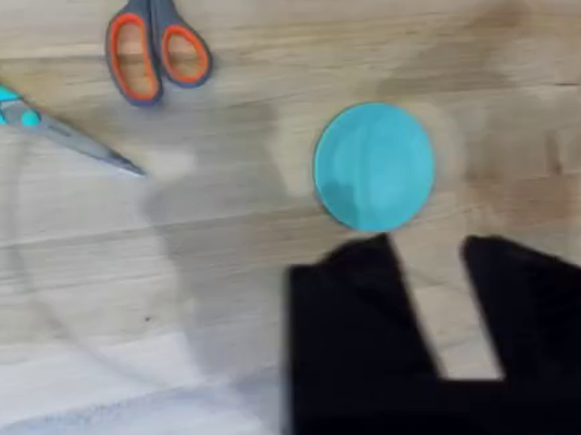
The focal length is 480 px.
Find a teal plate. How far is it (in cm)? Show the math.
Pixel: (376, 147)
Opposite edges: (315, 167), (433, 167)
Apparent size = 433 - 315 = 118 px
Real size ≈ 11.2 cm
Distance = focal length * real size / apparent size = 480 * 11.2 / 118 = 45.6 cm
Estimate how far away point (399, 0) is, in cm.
43.5
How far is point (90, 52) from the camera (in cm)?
37.3
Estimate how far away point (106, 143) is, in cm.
38.1
